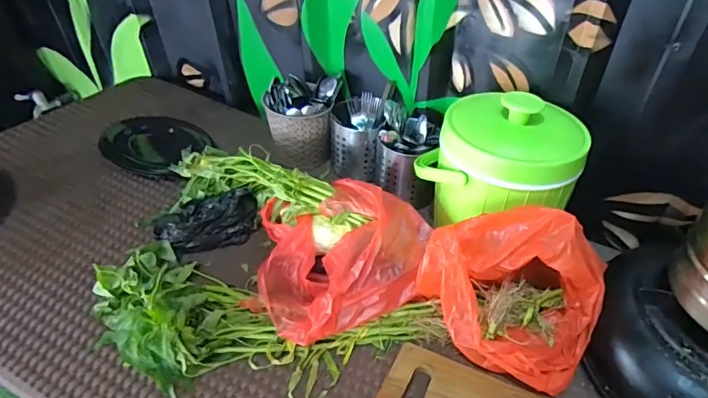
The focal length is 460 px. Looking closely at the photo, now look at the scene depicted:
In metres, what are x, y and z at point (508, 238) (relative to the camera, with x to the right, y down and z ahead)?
(0.209, 0.053, 0.594)

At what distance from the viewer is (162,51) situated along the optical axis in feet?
4.031

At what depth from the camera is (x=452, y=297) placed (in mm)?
591

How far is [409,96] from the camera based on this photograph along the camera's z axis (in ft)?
2.926

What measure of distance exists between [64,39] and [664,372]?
1.696 metres

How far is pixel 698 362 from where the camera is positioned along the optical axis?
50.3 centimetres

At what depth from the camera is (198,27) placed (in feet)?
3.655

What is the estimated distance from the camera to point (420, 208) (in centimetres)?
88.7

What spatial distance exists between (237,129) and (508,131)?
661mm

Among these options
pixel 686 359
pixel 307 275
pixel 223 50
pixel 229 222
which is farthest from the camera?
pixel 223 50

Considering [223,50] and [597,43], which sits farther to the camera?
[223,50]

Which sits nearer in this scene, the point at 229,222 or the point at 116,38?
the point at 229,222

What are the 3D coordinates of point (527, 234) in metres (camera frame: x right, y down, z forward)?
(0.233, 0.048, 0.587)

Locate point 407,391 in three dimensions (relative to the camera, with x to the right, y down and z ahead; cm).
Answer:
(7.4, 26.1, 60.2)

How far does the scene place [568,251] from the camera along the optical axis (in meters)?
0.573

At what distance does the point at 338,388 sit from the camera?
0.606 m

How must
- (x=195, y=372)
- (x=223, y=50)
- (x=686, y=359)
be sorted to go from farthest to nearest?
(x=223, y=50), (x=195, y=372), (x=686, y=359)

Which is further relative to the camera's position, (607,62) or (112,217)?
(112,217)

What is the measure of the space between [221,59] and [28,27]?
2.257ft

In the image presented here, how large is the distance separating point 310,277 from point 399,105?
1.214 feet

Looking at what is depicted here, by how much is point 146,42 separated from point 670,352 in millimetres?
1298

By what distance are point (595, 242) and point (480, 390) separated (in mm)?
455

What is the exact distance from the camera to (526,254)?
59.0cm
